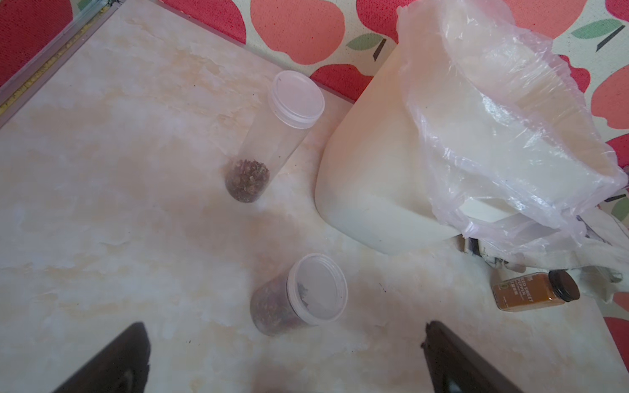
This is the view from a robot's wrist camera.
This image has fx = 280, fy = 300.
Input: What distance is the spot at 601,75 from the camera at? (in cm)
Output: 59.2 cm or so.
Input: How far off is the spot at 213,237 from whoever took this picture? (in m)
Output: It's about 0.340 m away.
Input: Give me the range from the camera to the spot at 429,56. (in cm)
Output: 24.3 cm, roughly.
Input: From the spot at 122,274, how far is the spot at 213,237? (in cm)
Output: Approximately 9.9 cm.
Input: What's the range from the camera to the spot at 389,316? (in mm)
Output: Estimated at 420 mm.
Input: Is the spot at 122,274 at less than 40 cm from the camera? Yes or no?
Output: yes
